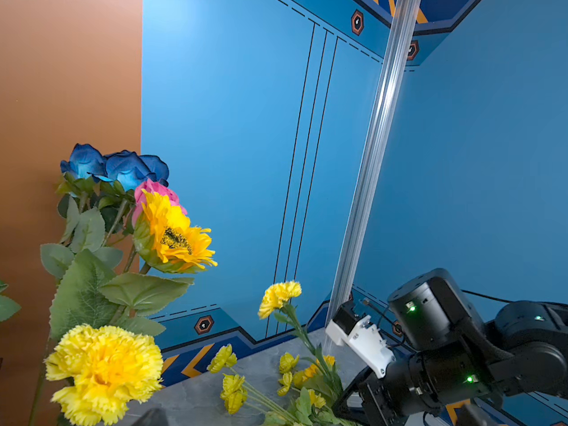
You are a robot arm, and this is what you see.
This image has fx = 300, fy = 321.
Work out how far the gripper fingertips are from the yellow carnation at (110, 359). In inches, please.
roughly 7.1 in

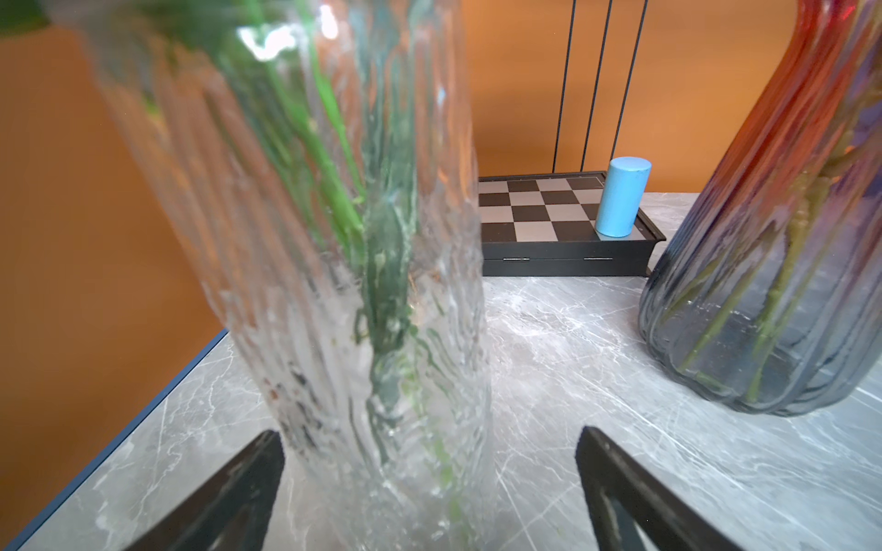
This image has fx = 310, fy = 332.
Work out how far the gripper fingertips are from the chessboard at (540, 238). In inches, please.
roughly 9.0 in

